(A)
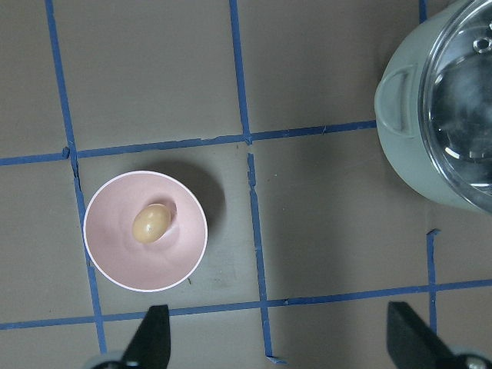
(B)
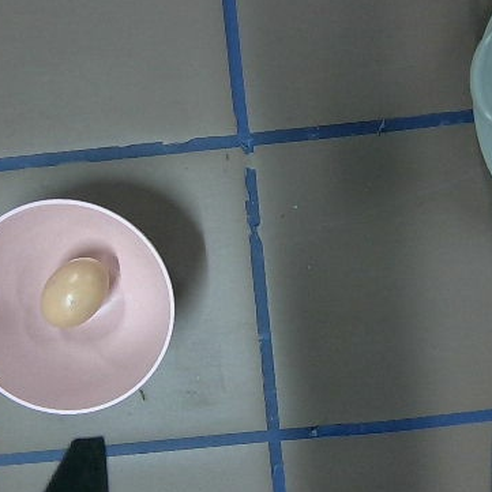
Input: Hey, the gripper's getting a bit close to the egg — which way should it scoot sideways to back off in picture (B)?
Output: Right
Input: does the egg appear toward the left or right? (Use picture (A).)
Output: Left
